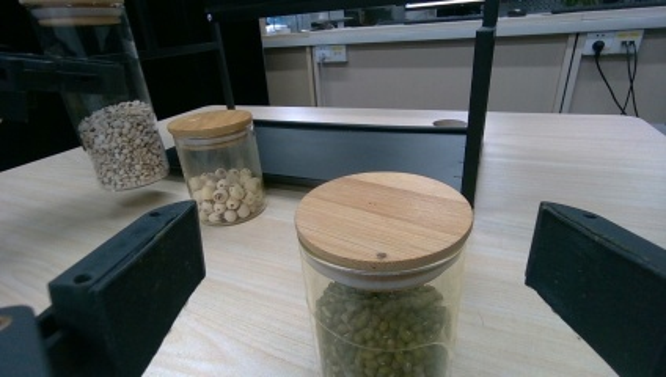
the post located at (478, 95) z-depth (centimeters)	23
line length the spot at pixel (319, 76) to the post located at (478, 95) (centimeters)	185
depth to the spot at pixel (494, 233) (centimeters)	26
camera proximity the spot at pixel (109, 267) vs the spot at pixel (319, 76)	spot at pixel (109, 267)
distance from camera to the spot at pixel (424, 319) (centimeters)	11
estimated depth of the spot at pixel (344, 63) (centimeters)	190
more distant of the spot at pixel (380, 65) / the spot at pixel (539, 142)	spot at pixel (380, 65)
